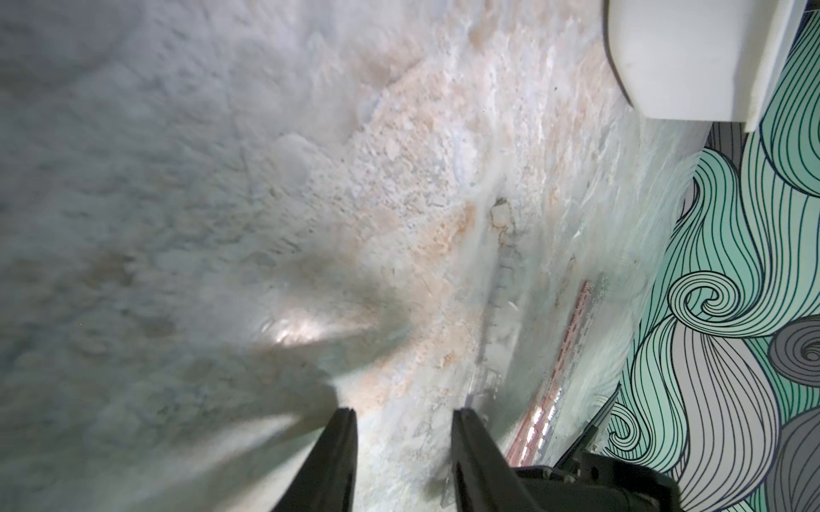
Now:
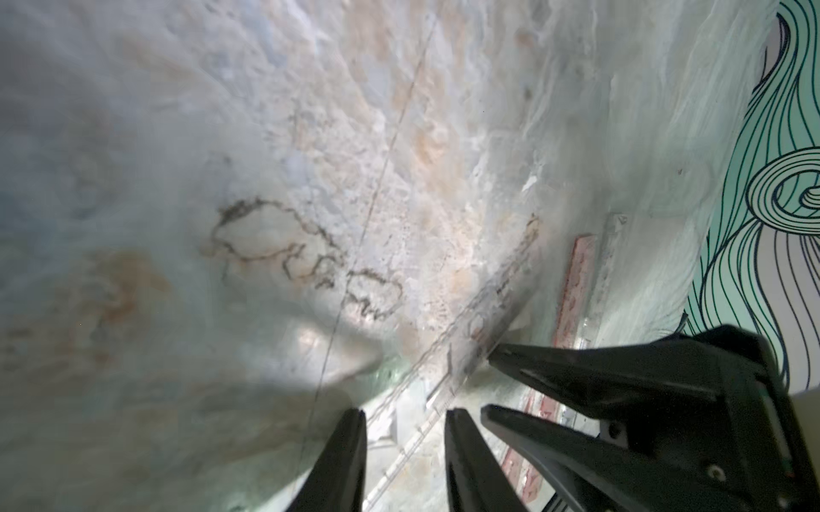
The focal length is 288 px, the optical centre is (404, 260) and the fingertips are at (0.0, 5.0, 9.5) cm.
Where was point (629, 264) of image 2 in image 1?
[600, 319]
